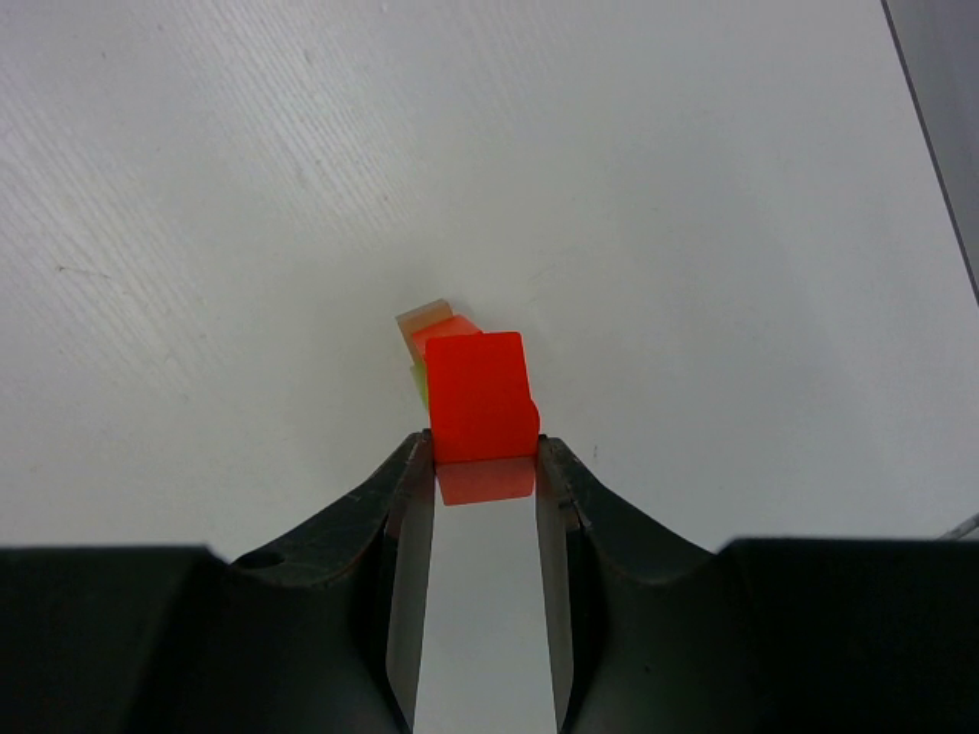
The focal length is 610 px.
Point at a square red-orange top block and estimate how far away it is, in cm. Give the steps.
Location: (481, 405)
Endpoints: (477, 333), (488, 457)
Apparent size = √((488 - 477)² + (457 - 333)²) = 124 px
Real size ≈ 3.2 cm
Depth = focal length · real size / apparent size = 610 · 3.2 / 124 = 15.7 cm
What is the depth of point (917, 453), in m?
0.361
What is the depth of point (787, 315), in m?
0.327
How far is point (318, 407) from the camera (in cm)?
29.0
